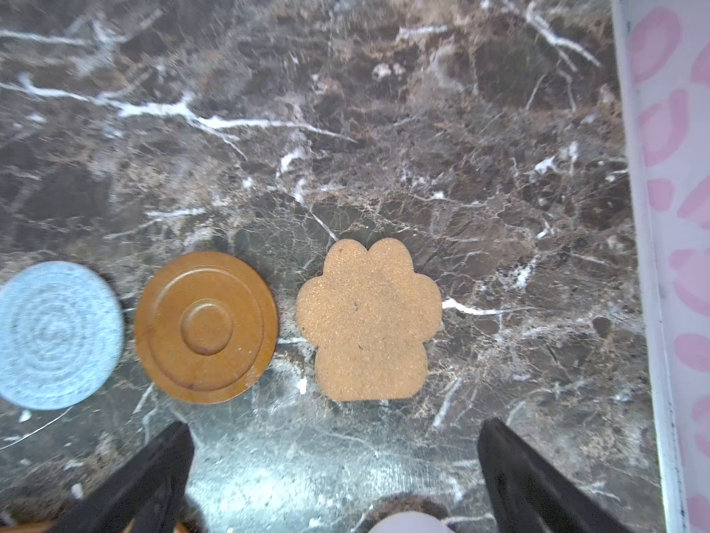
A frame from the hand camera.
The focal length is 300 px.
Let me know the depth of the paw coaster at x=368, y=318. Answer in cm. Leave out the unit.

24.1

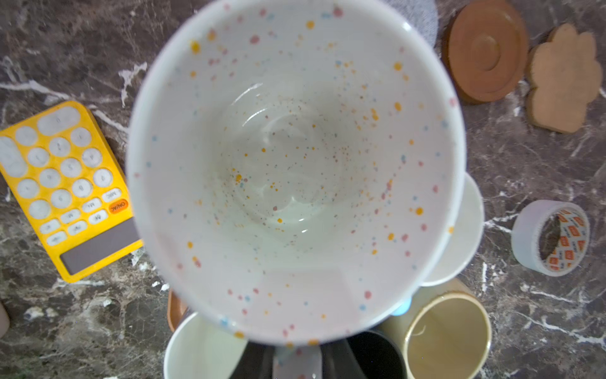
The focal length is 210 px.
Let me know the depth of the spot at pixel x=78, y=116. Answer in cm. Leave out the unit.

19.3

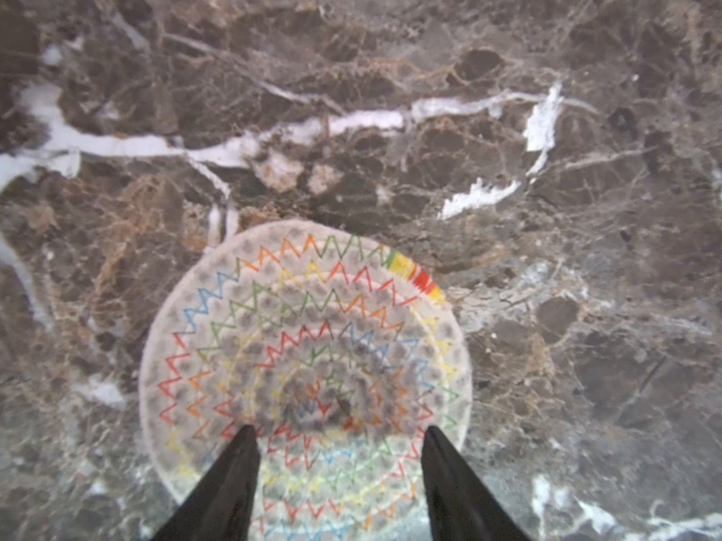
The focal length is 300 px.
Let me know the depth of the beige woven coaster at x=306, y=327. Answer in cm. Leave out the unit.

9.4

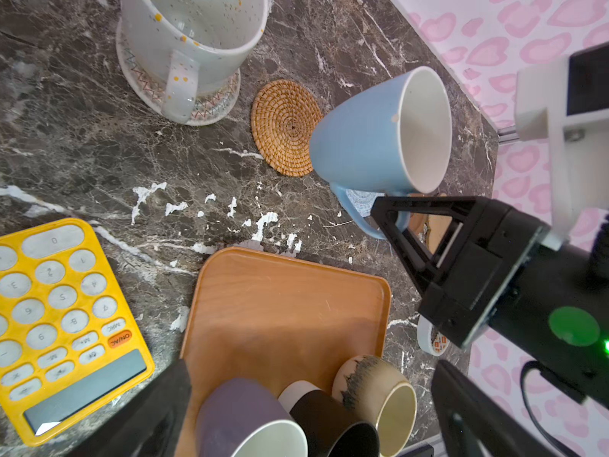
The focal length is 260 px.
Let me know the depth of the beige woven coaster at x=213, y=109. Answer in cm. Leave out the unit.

26.1

